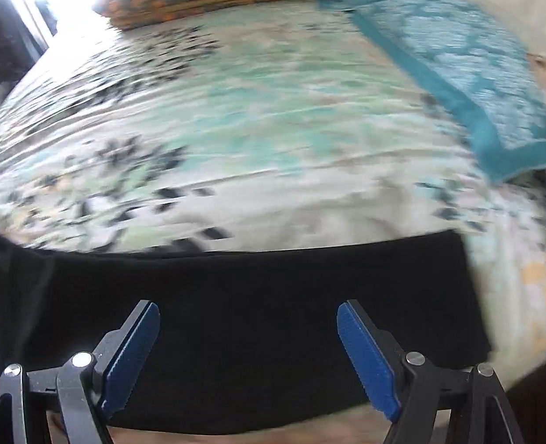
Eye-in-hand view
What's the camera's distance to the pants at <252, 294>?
0.239 metres.
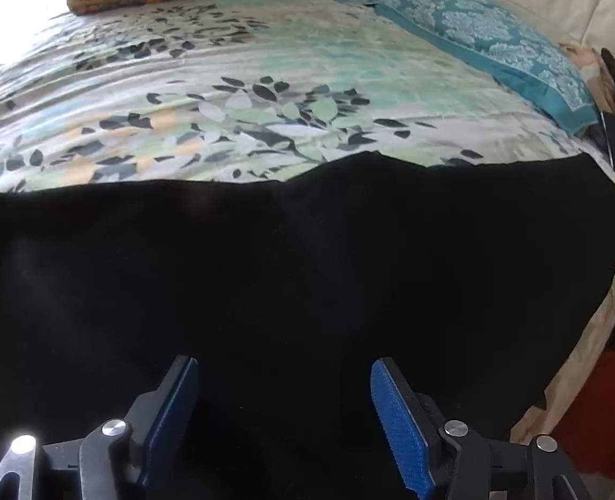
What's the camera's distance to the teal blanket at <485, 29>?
0.597 metres.
